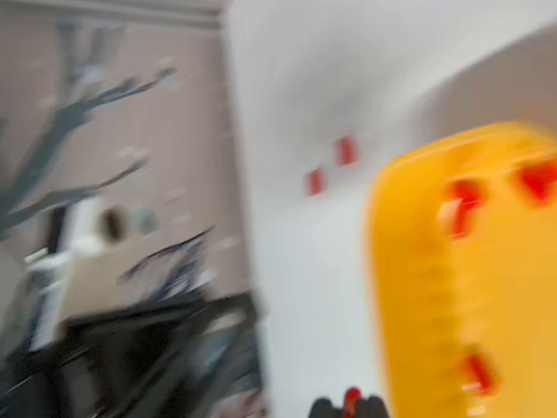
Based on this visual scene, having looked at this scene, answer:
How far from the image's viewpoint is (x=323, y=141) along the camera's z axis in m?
0.448

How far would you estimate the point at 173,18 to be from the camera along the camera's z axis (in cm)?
70.3

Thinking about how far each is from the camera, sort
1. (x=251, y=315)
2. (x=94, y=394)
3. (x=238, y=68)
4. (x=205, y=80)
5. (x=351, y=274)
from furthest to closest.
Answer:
1. (x=205, y=80)
2. (x=238, y=68)
3. (x=351, y=274)
4. (x=251, y=315)
5. (x=94, y=394)

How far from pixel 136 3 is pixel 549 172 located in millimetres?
623

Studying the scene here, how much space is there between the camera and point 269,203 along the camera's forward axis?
0.582 m

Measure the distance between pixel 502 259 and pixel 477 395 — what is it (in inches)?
3.40

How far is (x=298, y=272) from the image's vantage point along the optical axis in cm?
51.9

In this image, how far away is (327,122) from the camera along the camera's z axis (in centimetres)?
43.9

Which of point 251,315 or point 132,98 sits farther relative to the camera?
point 132,98

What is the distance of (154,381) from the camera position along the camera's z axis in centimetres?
24.6

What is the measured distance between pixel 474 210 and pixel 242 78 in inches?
16.83

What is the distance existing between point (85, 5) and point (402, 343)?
1.984 ft

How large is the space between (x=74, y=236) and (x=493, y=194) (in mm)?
227

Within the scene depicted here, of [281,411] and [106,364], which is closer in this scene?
[106,364]

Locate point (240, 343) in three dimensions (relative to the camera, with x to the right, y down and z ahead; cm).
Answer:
(-1.8, 6.6, 26.5)

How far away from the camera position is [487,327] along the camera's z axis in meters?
0.282

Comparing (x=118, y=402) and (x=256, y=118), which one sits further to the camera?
(x=256, y=118)

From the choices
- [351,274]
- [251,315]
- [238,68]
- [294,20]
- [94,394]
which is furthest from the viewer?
[238,68]

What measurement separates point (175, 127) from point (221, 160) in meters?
0.081

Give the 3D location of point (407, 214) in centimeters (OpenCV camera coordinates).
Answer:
(8.4, 0.3, 29.4)

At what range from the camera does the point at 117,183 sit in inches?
26.38

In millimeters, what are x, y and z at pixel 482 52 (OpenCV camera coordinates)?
(127, -91, 267)

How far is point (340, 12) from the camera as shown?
1.335 ft
